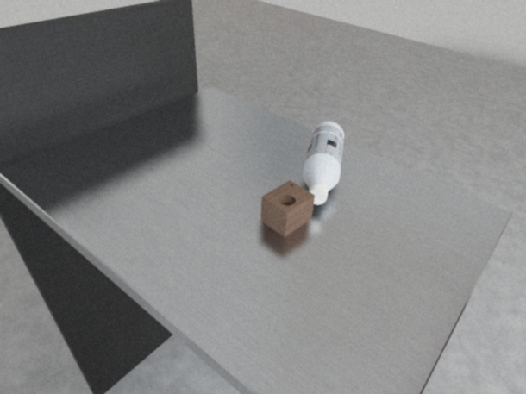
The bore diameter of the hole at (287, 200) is 2.6 centimetres.
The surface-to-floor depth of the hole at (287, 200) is 1.4 centimetres.
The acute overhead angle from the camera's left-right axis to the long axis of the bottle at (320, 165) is 78°.
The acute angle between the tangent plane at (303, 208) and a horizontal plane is 89°.
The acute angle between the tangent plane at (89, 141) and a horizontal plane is 0°.
